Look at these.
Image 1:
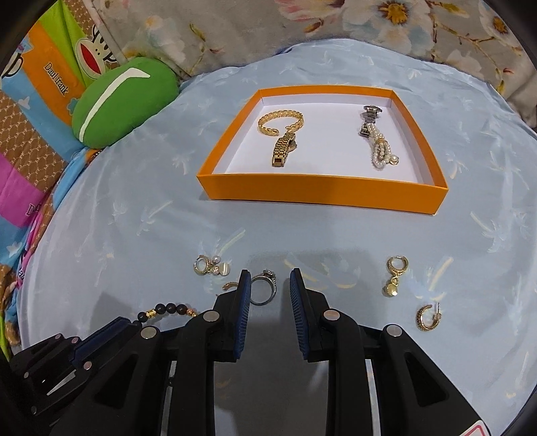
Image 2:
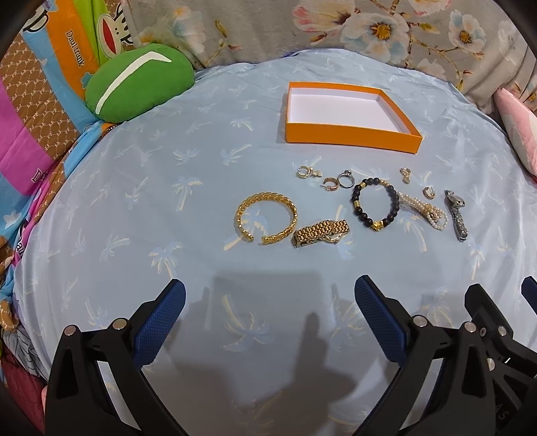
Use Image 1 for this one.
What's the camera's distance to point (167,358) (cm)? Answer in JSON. {"answer_cm": 6.3}
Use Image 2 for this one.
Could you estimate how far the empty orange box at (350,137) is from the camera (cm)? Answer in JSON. {"answer_cm": 25.9}
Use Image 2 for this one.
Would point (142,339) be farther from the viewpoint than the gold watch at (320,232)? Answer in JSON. {"answer": false}
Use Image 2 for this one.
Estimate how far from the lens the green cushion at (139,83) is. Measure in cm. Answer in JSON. {"answer_cm": 41.7}
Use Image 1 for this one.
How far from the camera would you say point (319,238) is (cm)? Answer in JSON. {"answer_cm": 14.9}
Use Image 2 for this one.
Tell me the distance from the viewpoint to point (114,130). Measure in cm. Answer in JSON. {"answer_cm": 42.4}
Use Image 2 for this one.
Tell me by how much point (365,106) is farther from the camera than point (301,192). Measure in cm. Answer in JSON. {"answer_cm": 12.8}
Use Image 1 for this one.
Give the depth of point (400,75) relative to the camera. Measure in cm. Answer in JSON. {"answer_cm": 25.7}
